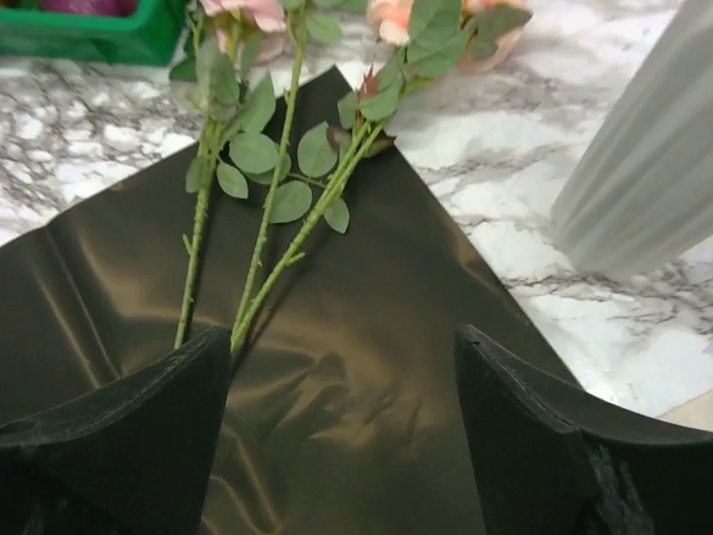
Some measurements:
### Pixel (204, 418) — depth? Roughly is fine.
122 mm

### What's the length of the vector from pixel (432, 73) to pixel (400, 389)? Roughly is fine.
220 mm

### Measure pixel (344, 272) to pixel (419, 233), straight line. Roughly is fine.
62 mm

### How far does the camera sit from pixel (344, 272)? Roughly is fine.
351 mm

### Estimate how far from the lens pixel (502, 252) is. Roughly is fine.
342 mm

### I need to know: is pixel (432, 73) over 160 mm from the camera? Write 1 for yes and 0 for no.
1

### Compute the depth of pixel (566, 481) in camera coordinates. Roughly is fine.
67 mm

